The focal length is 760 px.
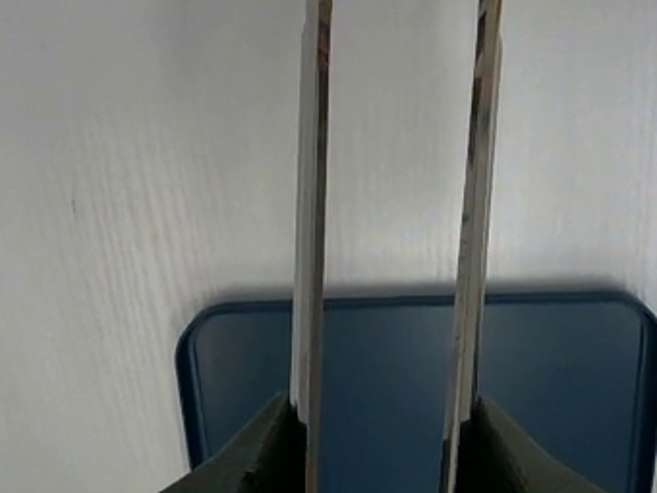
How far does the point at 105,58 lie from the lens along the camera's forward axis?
10.57 inches

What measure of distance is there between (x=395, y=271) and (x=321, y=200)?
0.038 metres

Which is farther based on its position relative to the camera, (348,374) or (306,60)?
(348,374)

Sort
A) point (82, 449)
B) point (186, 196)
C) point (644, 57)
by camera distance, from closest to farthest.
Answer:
point (644, 57) < point (186, 196) < point (82, 449)

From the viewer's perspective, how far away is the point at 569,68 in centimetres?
25.7

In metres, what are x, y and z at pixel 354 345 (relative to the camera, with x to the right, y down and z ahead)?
(0.010, 0.038, 0.291)

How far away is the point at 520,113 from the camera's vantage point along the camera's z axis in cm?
26.2

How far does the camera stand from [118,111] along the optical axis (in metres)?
0.273

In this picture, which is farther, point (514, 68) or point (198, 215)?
point (198, 215)

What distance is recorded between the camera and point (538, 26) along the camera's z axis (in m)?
0.254

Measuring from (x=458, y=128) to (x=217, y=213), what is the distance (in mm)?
91

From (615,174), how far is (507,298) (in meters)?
0.059

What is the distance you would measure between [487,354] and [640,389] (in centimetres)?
6.3

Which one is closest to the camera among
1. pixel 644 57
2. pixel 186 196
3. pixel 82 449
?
pixel 644 57

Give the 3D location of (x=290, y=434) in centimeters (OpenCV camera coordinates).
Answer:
(-0.6, 3.1, 12.2)

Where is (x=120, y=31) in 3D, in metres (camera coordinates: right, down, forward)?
(-0.068, -0.070, 0.266)

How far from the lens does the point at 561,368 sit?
28.6 cm

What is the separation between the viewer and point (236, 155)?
0.274 meters

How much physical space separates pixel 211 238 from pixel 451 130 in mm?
94

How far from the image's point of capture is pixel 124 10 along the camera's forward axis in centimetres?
26.4

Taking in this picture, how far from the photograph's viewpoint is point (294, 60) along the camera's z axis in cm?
26.3

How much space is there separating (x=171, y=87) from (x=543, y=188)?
0.134 m
